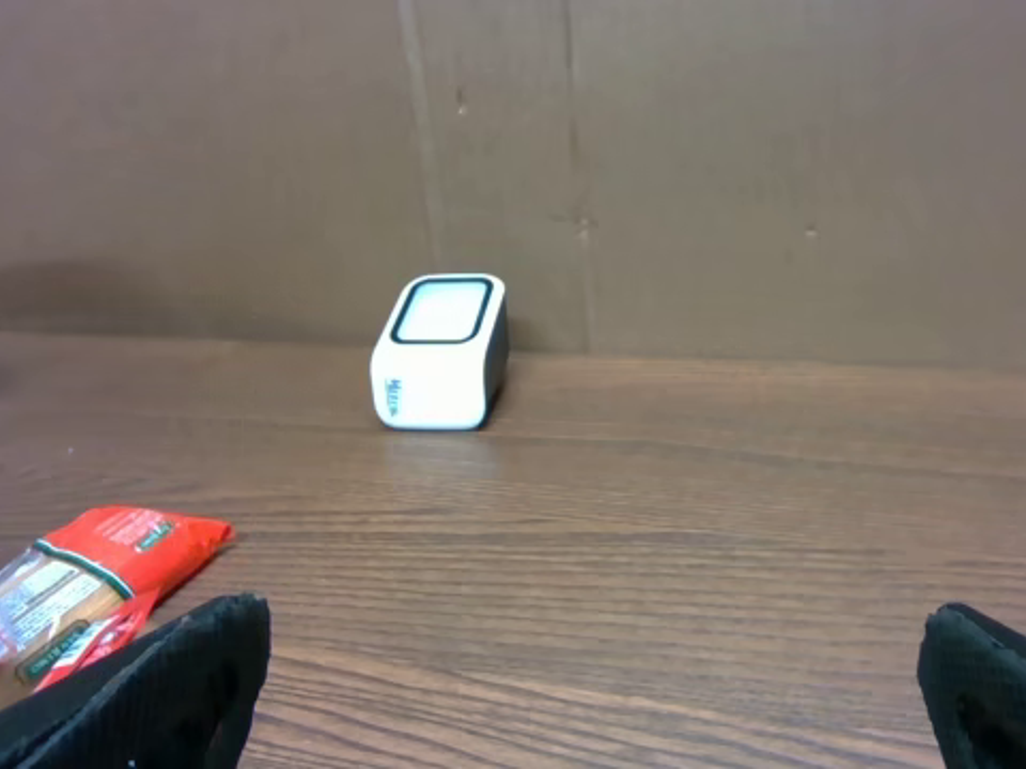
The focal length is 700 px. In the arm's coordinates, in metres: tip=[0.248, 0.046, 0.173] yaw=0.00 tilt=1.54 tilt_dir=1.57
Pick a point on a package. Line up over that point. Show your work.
Package: at (78, 590)
Where the gripper would land: below the image
Gap right in the image ≈ -0.264 m
Gap up in the image ≈ 0.190 m
Image right, in the arm's axes = (cos(yaw), sin(yaw)) = (cos(0.00), sin(0.00)) = (1.000, 0.000)
Image up, in the arm's axes = (-sin(yaw), cos(yaw)) = (0.000, 1.000)
Move = gap right × image right + gap up × image up = -0.264 × (1.000, 0.000) + 0.190 × (0.000, 1.000) = (-0.264, 0.190) m
New position = tip + move = (0.248, 0.046) + (-0.264, 0.190) = (-0.016, 0.236) m
Distance to move = √((-0.264)² + 0.190²) = 0.325 m
Lined up to begin with (within 0.02 m)? 0.325 ≥ 0.02, so no
